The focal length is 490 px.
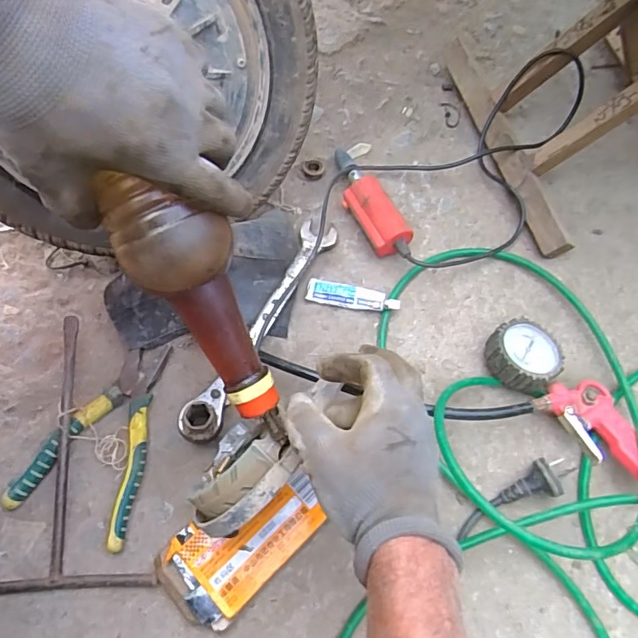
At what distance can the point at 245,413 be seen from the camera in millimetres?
340

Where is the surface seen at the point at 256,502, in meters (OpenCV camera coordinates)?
(-0.043, 0.127, 0.339)

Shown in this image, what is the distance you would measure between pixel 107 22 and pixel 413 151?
0.462 meters

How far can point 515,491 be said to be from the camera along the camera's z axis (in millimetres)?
466

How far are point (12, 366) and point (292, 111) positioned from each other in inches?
14.66

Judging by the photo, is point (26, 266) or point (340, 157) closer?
point (26, 266)

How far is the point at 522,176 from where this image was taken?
58.9 centimetres

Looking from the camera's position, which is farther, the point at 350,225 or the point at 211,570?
the point at 350,225

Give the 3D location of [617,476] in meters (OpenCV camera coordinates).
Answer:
(0.297, 0.156, 0.487)

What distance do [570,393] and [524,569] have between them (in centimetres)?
17.2

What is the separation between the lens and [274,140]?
0.488 m

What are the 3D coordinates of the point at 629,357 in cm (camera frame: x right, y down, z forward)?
(34.3, 4.3, 54.2)

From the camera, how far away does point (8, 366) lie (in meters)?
0.486

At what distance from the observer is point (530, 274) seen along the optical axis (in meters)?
0.569

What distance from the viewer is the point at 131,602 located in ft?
1.379

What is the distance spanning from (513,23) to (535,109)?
0.180 m

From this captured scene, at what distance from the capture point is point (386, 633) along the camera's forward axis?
0.231m

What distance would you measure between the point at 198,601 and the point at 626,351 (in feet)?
1.655

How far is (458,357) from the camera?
0.525 metres

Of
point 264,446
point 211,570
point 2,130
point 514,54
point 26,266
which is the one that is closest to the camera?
point 2,130

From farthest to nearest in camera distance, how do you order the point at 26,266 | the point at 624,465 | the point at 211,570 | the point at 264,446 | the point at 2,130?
the point at 26,266 → the point at 624,465 → the point at 211,570 → the point at 264,446 → the point at 2,130

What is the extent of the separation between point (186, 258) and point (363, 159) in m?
0.387

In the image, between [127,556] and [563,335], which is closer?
[127,556]
